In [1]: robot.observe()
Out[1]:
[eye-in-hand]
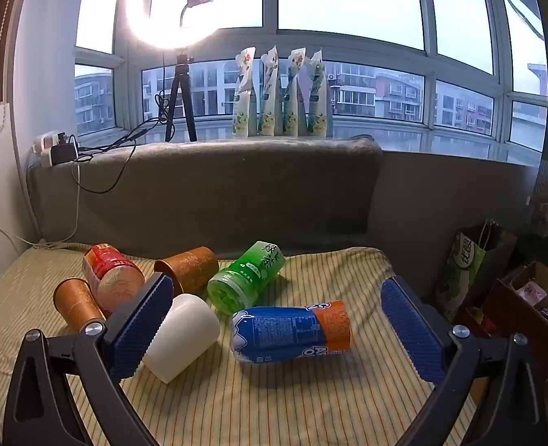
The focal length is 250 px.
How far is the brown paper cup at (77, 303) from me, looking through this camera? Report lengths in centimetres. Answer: 23.5
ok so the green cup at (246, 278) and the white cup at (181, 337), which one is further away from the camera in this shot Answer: green cup
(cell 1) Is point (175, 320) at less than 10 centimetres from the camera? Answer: no
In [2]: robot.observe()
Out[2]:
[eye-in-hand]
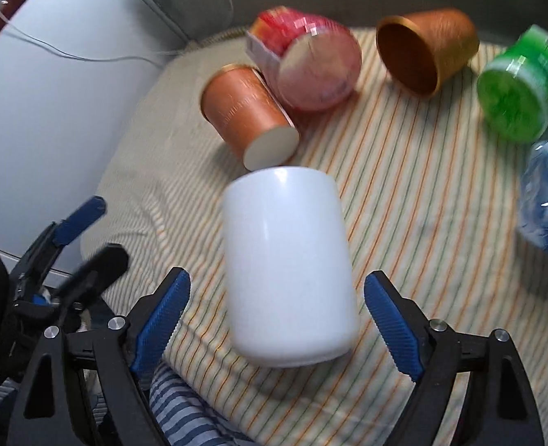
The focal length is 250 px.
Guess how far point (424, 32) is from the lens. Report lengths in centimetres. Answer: 10.7
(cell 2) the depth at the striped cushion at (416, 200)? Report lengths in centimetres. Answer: 14.5
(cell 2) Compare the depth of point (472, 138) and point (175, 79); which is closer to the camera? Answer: point (472, 138)
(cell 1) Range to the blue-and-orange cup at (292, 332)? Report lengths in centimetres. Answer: 22.9
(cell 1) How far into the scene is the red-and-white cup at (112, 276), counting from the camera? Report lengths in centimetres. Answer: 27.1
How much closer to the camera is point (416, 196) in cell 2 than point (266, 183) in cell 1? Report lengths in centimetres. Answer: 28.8
